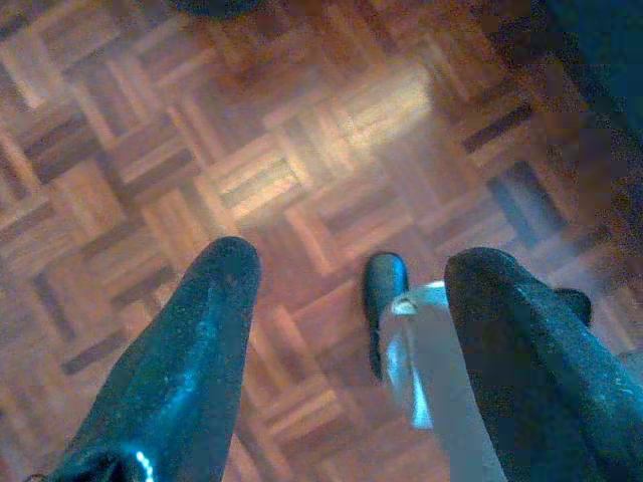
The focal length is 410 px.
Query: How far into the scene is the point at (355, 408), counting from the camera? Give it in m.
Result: 0.649 meters.
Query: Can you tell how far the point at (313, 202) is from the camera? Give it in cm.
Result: About 65.7 centimeters from the camera.
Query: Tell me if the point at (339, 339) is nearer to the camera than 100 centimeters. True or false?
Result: True
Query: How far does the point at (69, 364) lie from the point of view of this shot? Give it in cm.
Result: Somewhere near 67.1 centimeters.
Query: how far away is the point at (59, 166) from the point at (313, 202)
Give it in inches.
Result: I get 17.2 inches.
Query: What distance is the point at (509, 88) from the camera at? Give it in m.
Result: Estimated at 0.641 meters.
